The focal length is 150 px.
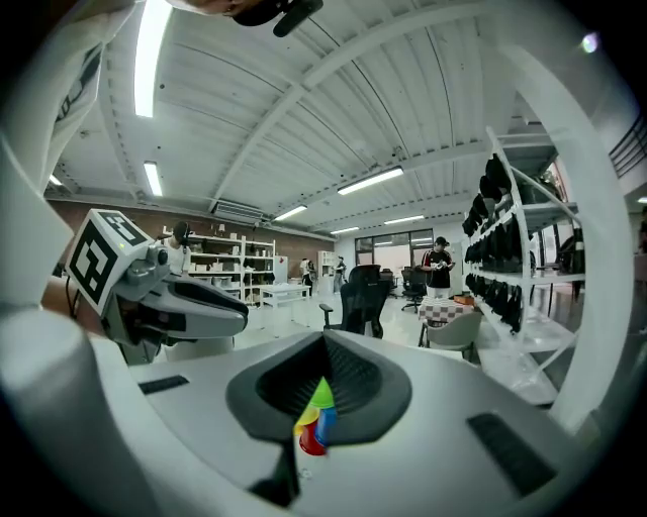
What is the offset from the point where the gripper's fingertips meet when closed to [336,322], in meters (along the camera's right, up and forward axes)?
(0.275, -1.372, 2.949)

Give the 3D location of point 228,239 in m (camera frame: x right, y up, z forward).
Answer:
(-2.481, 0.411, 3.616)

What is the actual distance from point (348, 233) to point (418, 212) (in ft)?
8.157

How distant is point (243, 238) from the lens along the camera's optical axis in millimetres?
3921

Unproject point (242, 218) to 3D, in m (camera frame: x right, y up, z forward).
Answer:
(-2.408, 1.093, 4.131)

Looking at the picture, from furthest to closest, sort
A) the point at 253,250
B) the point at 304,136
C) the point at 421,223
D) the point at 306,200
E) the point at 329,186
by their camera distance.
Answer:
the point at 421,223 → the point at 253,250 → the point at 306,200 → the point at 329,186 → the point at 304,136

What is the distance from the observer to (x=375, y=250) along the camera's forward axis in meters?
5.512

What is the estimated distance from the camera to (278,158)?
218.2 cm

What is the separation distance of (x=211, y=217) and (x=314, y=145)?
140.10 inches

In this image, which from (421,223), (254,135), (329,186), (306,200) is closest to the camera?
(254,135)

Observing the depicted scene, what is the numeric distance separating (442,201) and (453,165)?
1.438m

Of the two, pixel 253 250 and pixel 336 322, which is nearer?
pixel 336 322

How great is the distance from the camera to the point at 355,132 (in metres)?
1.706

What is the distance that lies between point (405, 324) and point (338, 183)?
3247 mm

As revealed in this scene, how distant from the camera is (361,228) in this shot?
17.773 feet

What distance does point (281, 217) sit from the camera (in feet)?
12.850

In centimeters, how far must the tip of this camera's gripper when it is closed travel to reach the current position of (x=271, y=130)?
236.9

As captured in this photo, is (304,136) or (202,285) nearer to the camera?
(202,285)

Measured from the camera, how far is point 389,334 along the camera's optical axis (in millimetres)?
2365

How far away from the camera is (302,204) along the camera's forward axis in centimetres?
340.6

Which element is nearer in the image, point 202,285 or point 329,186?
point 202,285

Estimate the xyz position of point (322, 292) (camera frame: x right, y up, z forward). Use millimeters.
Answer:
(-17, -1361, 5502)

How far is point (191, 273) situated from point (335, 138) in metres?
3.971

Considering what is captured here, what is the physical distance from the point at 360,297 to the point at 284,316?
2.647m

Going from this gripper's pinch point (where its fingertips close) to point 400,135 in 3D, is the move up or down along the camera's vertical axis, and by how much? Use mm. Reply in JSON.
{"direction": "up", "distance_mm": 1715}

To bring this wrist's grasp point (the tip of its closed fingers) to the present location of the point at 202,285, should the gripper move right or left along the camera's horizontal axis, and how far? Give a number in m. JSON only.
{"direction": "left", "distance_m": 0.139}

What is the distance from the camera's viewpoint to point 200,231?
3.482 metres
